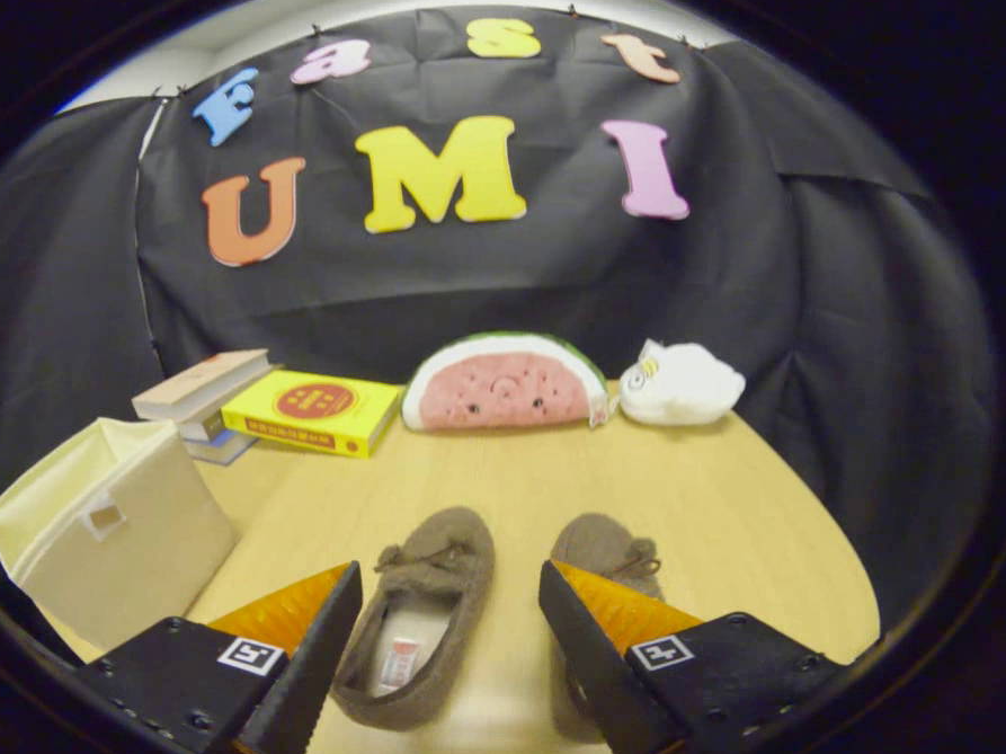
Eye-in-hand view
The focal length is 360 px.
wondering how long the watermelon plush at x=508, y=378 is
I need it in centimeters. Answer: 27.4
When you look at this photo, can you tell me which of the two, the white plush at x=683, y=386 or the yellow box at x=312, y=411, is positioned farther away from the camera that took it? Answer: yellow box
